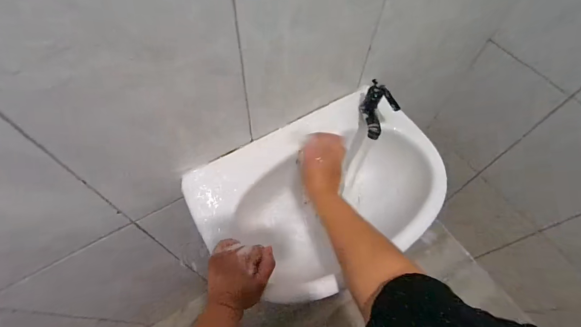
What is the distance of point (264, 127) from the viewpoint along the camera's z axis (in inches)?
21.10

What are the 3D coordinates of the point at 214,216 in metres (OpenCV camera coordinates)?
(-0.124, 0.087, 0.486)

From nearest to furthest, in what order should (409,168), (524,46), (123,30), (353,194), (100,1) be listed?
(100,1)
(123,30)
(409,168)
(353,194)
(524,46)

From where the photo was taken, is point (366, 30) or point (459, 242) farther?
point (459, 242)

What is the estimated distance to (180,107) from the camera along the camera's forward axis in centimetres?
41.0

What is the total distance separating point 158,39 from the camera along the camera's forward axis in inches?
12.33

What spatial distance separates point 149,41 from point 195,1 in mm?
63

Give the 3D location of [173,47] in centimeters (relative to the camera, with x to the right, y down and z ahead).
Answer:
(-13.0, -12.9, 33.1)

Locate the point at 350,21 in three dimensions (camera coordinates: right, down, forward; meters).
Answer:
(0.092, -0.217, 0.458)

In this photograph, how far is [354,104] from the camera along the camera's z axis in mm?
597

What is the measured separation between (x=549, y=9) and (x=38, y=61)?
1.045 meters

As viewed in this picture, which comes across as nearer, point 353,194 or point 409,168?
point 409,168

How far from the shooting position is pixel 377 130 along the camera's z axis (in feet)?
1.674

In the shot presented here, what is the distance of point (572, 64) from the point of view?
29.69 inches

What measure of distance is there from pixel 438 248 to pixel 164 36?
1.330 m

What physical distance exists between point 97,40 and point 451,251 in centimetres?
135.9

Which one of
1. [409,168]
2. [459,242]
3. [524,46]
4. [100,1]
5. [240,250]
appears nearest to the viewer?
[100,1]

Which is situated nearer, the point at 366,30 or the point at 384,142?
the point at 366,30

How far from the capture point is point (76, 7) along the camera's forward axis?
0.247 metres

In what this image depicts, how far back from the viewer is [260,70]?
42.7 cm

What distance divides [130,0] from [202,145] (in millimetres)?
255

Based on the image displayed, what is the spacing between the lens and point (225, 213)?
0.495m

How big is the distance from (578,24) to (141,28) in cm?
95.6
